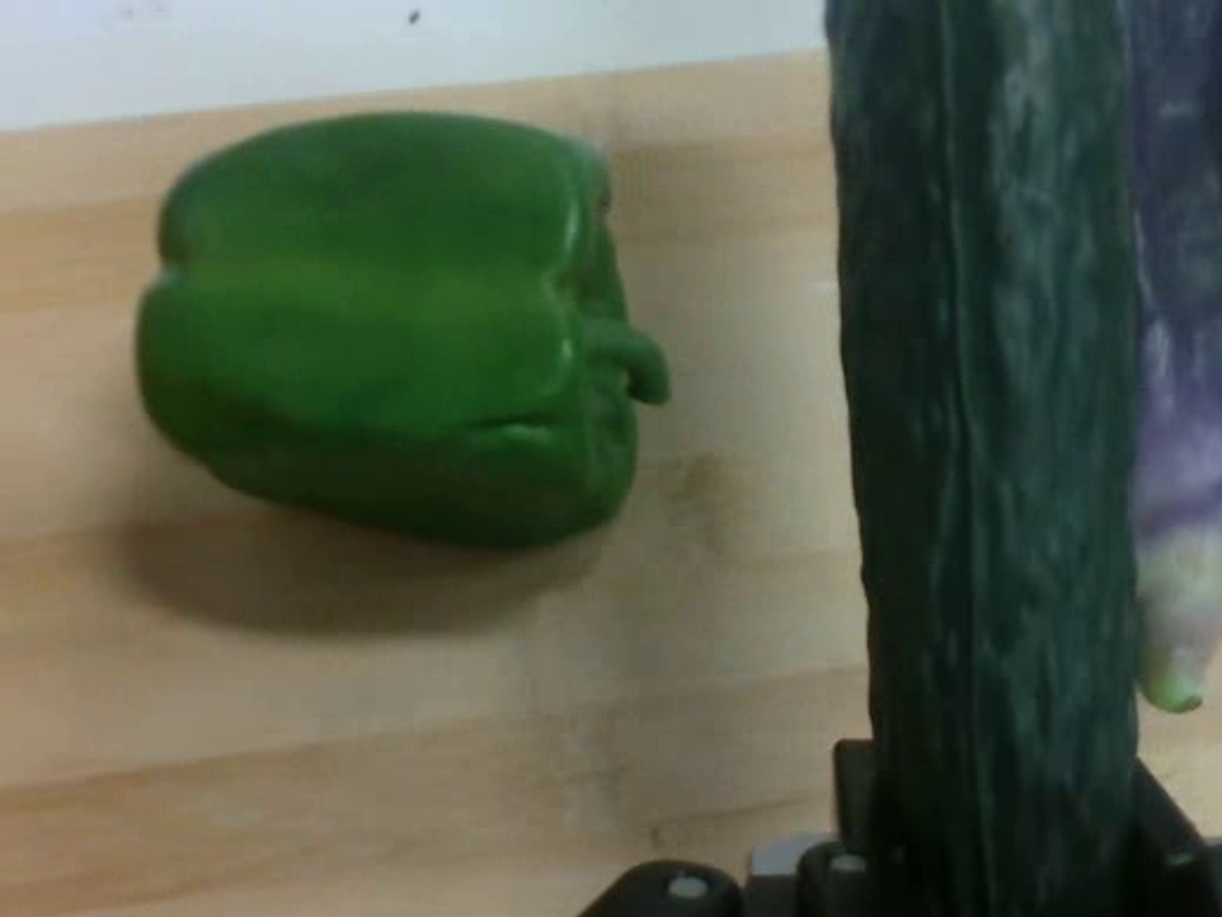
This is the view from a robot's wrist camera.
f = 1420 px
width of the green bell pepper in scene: 86 mm
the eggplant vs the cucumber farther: the eggplant
